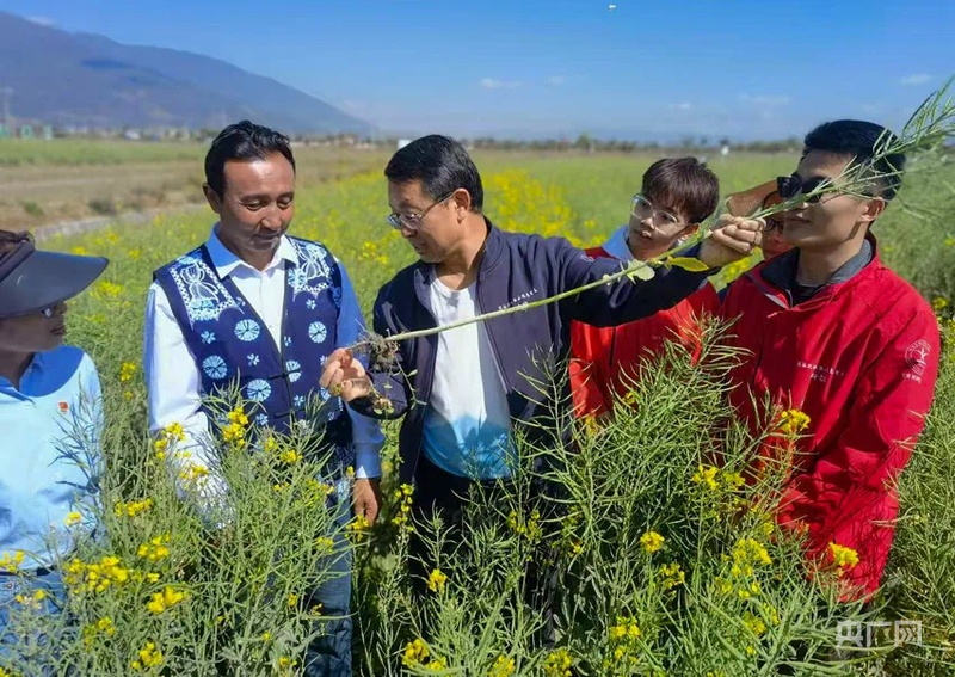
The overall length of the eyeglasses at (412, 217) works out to 0.5 ft.
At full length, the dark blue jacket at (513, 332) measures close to 2.5 ft.
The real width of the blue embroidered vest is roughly 1.8 ft.
